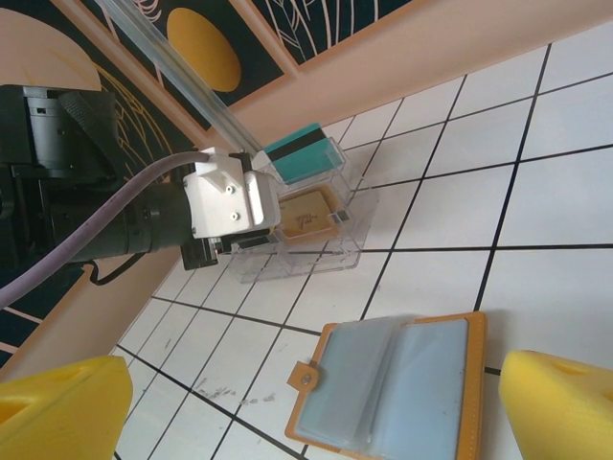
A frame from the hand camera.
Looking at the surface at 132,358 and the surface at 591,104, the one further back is the surface at 132,358.
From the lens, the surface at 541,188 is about 31.0 cm away.
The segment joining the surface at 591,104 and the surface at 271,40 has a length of 50.5 cm.
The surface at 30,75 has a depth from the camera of 65.5 cm.
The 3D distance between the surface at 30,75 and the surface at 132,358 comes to 52.2 cm.
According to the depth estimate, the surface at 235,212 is 27.1 cm from the camera.
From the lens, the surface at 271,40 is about 65.9 cm away.
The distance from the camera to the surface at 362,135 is 58.8 cm.
